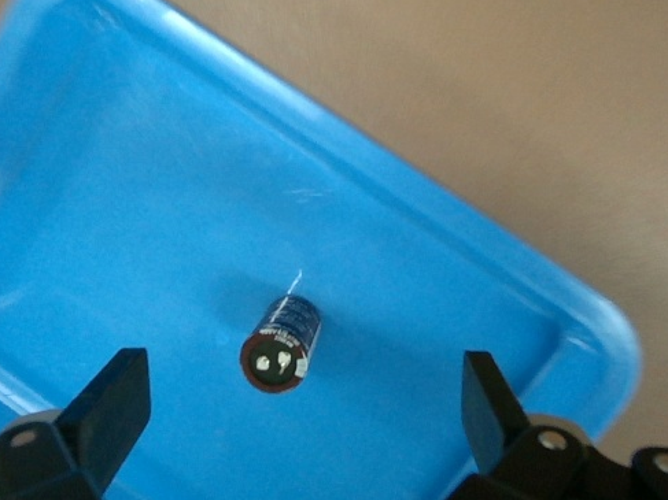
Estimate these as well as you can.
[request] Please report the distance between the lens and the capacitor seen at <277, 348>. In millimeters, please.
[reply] approximately 223 mm
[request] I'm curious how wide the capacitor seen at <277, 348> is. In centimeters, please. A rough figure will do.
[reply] approximately 3 cm
